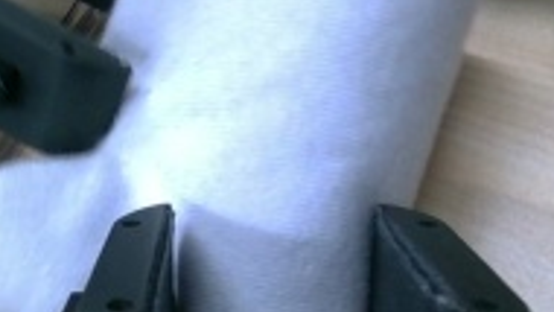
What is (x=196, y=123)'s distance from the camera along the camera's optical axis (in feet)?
0.40

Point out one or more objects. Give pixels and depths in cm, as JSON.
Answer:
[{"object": "white cloth", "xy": [301, 147], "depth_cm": 9.8}]

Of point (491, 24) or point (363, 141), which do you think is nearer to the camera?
point (363, 141)

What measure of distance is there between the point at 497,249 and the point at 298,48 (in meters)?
0.05

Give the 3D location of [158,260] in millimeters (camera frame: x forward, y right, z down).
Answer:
(79, -15, 13)

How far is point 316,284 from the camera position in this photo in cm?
9.0

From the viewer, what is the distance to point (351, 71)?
102mm

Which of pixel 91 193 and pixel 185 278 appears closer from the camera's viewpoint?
pixel 185 278

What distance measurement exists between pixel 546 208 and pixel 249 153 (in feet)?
0.18

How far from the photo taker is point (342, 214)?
93 mm

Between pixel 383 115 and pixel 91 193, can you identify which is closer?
pixel 383 115

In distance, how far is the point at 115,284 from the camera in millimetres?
71

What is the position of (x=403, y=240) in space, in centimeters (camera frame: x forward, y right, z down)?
(8.4, 1.6, 1.1)

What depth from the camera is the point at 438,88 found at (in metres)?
0.11

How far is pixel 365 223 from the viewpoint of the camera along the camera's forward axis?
0.10m

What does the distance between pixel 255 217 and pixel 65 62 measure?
1.82 inches

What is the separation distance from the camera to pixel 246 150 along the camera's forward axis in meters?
0.11

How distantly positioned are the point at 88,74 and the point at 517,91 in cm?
8.3
